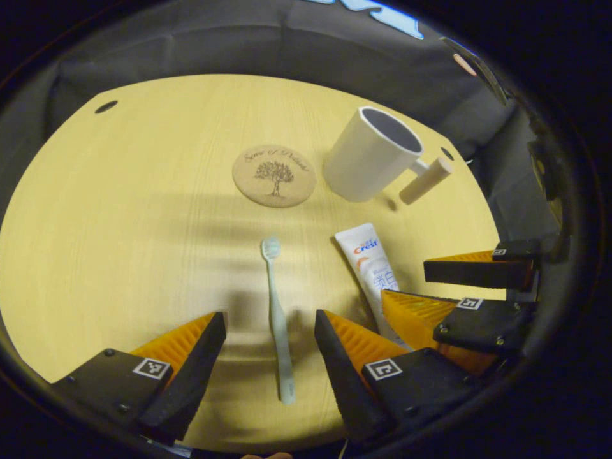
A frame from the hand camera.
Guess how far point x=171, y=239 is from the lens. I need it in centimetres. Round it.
15 cm

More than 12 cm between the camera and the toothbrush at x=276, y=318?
Yes

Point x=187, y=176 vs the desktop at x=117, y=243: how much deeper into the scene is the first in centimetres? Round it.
5 cm

